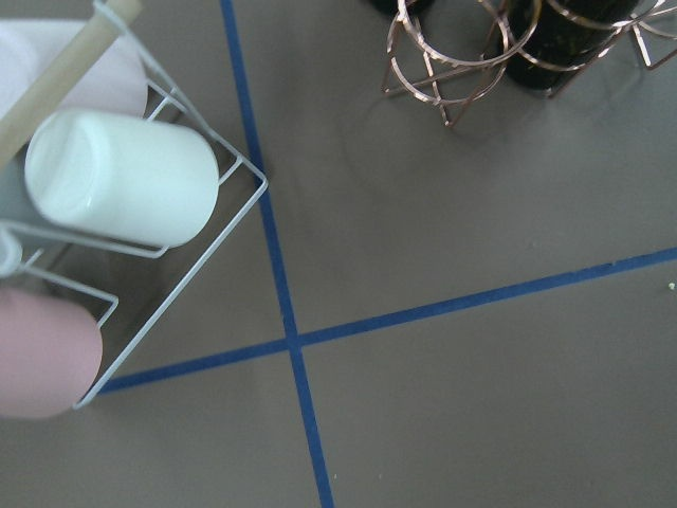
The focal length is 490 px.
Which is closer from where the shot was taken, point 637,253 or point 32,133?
point 32,133

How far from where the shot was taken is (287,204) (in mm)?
401

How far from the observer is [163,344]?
392 millimetres

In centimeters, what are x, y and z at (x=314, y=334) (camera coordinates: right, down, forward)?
(-1.9, 6.2, 39.3)

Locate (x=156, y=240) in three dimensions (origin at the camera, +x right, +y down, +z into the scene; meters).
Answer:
(-0.112, -0.010, 0.301)

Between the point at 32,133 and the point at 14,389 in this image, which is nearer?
the point at 32,133

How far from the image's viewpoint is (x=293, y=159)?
15.90 inches

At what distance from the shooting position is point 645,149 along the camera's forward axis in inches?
15.96

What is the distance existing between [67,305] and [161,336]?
0.279 feet

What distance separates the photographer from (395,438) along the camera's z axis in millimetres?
387

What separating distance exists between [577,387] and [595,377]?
0.055 ft

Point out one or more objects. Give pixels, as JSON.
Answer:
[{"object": "cup rack", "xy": [106, 241]}]

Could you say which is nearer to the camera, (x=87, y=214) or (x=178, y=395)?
(x=87, y=214)

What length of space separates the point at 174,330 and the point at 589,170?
36.2 centimetres

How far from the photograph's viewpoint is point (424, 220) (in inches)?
15.77

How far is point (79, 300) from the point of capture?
393 mm

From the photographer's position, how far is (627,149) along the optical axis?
0.405 m

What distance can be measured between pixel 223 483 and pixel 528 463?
0.239 metres
